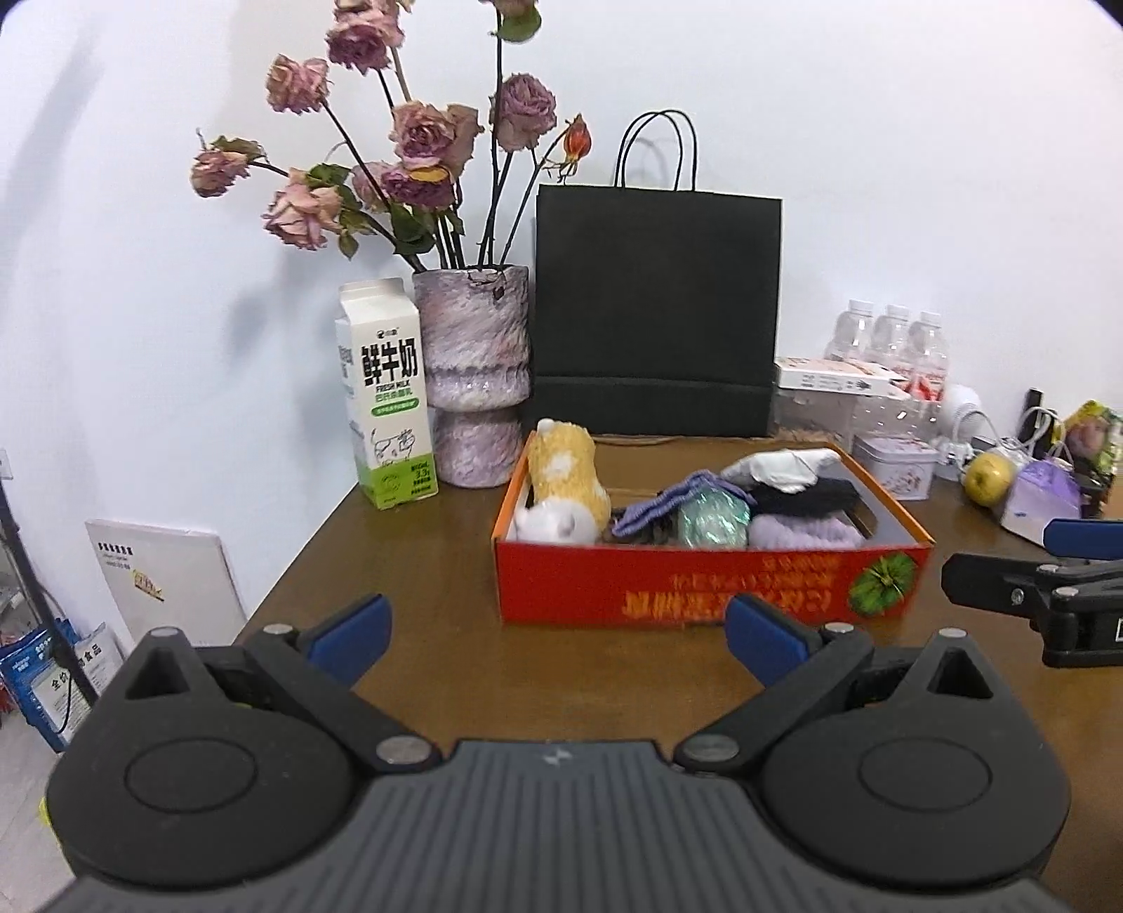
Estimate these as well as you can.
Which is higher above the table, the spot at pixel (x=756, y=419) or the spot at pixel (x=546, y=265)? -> The spot at pixel (x=546, y=265)
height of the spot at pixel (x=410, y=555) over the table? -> Approximately 0.000 m
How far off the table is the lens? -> Approximately 0.247 m
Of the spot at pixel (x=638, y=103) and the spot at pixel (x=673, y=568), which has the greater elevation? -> The spot at pixel (x=638, y=103)
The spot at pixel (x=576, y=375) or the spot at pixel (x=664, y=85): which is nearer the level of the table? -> The spot at pixel (x=576, y=375)
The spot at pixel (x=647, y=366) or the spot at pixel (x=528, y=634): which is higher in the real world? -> The spot at pixel (x=647, y=366)
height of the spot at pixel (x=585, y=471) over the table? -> Approximately 0.080 m
